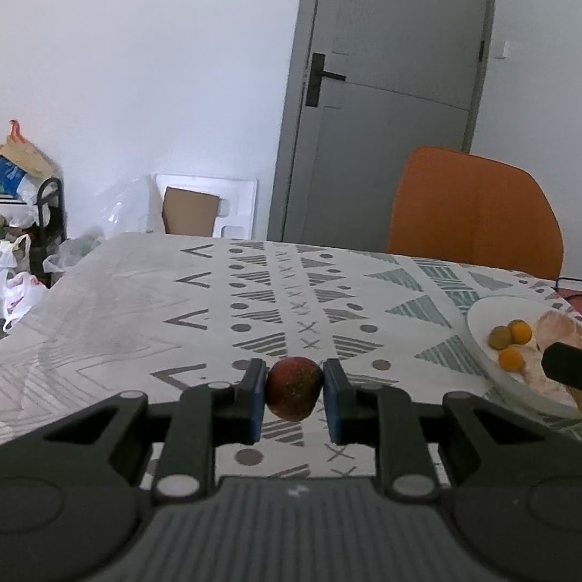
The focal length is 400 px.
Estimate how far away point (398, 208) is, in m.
0.786
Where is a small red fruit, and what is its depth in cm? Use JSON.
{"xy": [296, 379], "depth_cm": 13.1}
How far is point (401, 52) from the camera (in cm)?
154.0
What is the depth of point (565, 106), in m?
1.086
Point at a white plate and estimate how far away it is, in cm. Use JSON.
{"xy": [494, 311], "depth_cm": 42.8}
